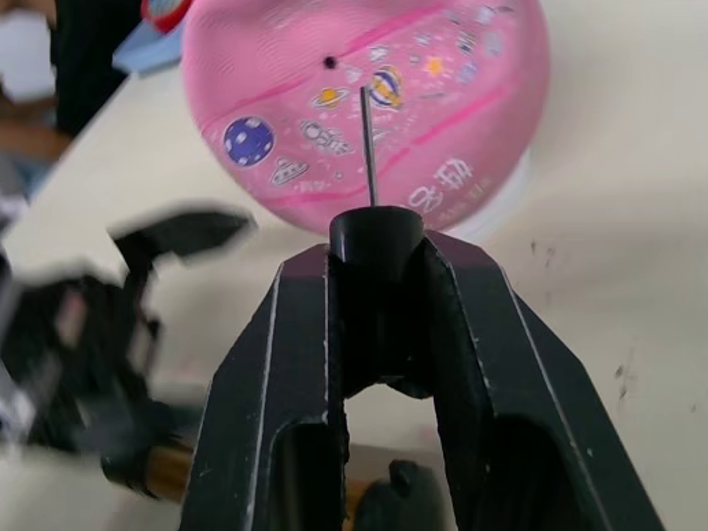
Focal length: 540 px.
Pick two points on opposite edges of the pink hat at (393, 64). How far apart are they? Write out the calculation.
Actual size ~ 16.9 cm
Edges: (183, 64), (548, 64)
Size in the image = 548 - 183 = 365 px
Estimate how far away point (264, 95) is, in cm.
26.8
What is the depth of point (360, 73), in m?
0.251
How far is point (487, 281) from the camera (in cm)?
7.2
